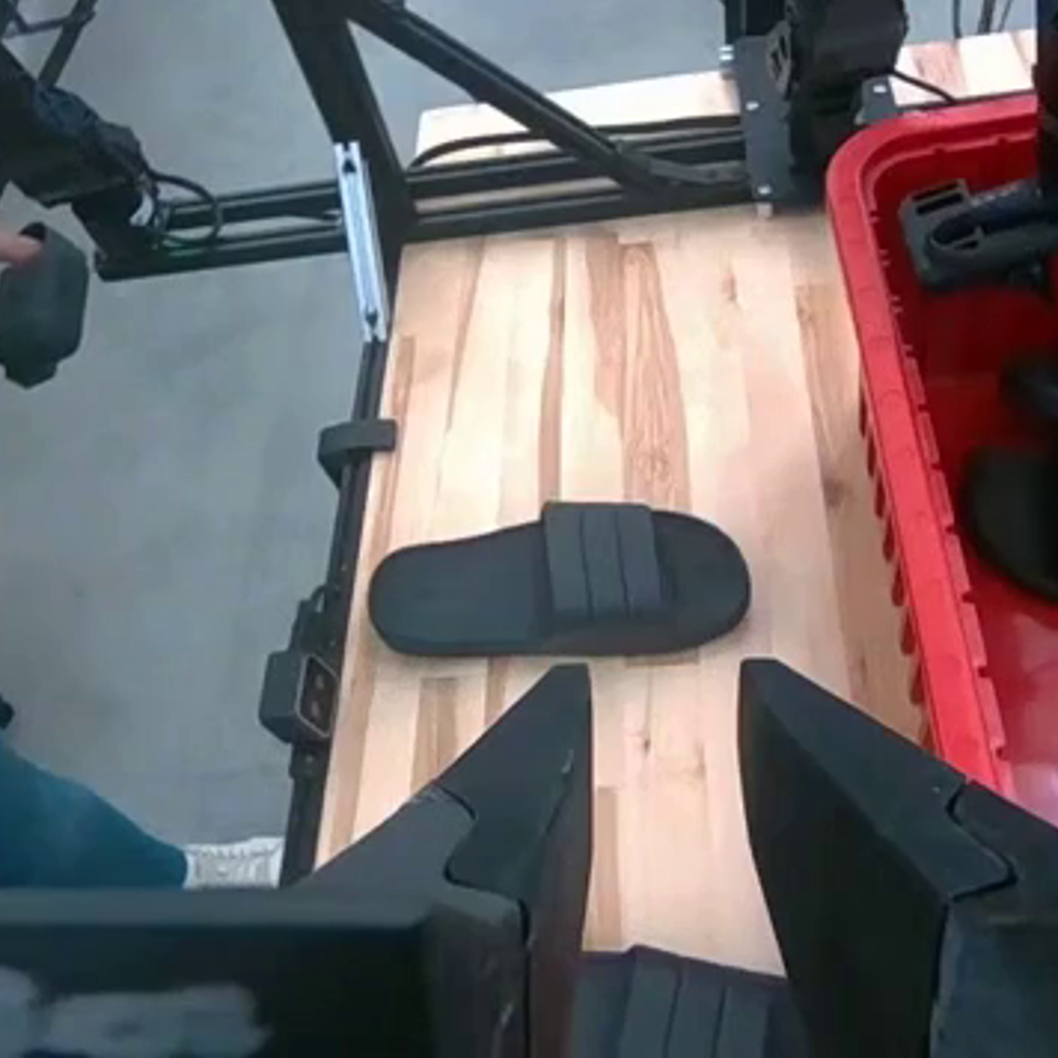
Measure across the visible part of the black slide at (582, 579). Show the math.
Actual size ≈ 23.7 cm
Edge pixels: (375, 579), (747, 579)
Apparent size = 747 − 375 = 372 px
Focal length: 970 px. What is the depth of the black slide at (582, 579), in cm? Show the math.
Distance from the camera = focal length × actual size / apparent size = 970 × 23.7 / 372 = 61.8 cm
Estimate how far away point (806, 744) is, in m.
0.083
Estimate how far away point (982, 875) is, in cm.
6.0
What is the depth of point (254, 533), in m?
1.742
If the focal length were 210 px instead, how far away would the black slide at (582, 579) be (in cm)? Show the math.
Distance from the camera = focal length × actual size / apparent size = 210 × 23.7 / 372 = 13.4 cm
